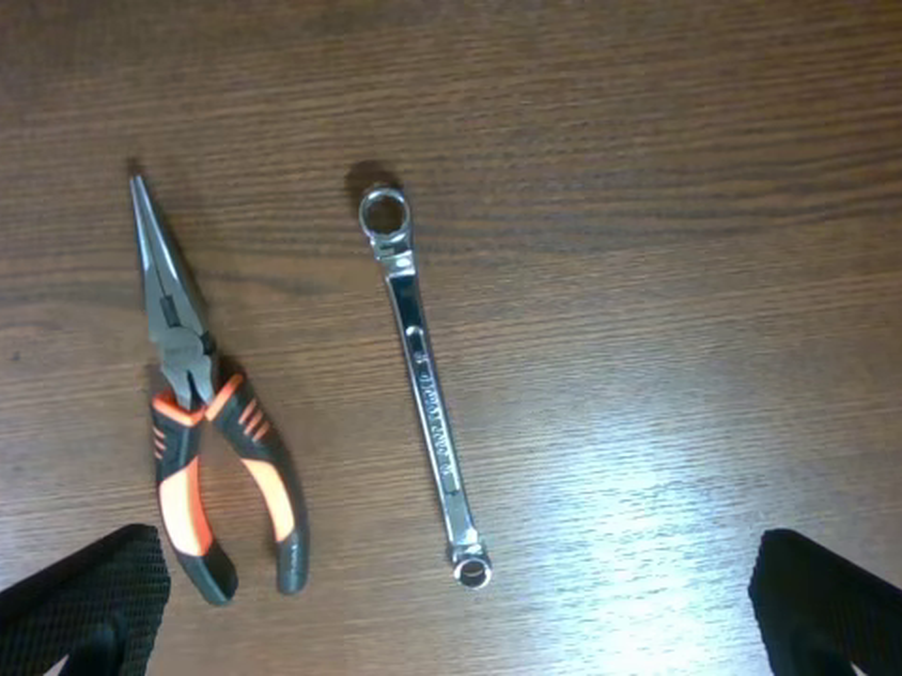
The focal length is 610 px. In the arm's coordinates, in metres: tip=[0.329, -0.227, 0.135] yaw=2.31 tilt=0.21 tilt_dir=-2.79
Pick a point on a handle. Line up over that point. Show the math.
Handle: pixel (235, 415)
Spot straight below the gripper: (431, 341)
Gap right in the picture ~ -0.072 m
Gap up in the picture ~ -0.025 m
Picture right, in the arm's axes = (cos(yaw), sin(yaw)) = (cos(2.31), sin(2.31)) = (-0.674, 0.739)
Picture up, in the arm's axes = (-sin(yaw), cos(yaw)) = (-0.739, -0.674)
Move = gap right * picture right + gap up * picture up = -0.072 * (-0.674, 0.739) + (-0.025) * (-0.739, -0.674) = (0.067, -0.036) m
New position = tip + move = (0.329, -0.227) + (0.067, -0.036) = (0.396, -0.263) m
Distance to move = sqrt(0.067**2 + (-0.036)**2) = 0.076 m
Lined up already (within 0.02 m)? 0.076 >= 0.02, so no
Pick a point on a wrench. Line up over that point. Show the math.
Wrench: pixel (391, 241)
Spot straight below the gripper: (431, 341)
Gap right in the picture ~ -0.014 m
Gap up in the picture ~ 0.038 m
Picture right, in the arm's axes = (cos(yaw), sin(yaw)) = (cos(2.31), sin(2.31)) = (-0.674, 0.739)
Picture up, in the arm's axes = (-sin(yaw), cos(yaw)) = (-0.739, -0.674)
Move = gap right * picture right + gap up * picture up = -0.014 * (-0.674, 0.739) + 0.038 * (-0.739, -0.674) = (-0.019, -0.036) m
New position = tip + move = (0.329, -0.227) + (-0.019, -0.036) = (0.310, -0.263) m
Distance to move = sqrt((-0.019)**2 + (-0.036)**2) = 0.041 m
Lined up already (within 0.02 m)? 0.041 >= 0.02, so no
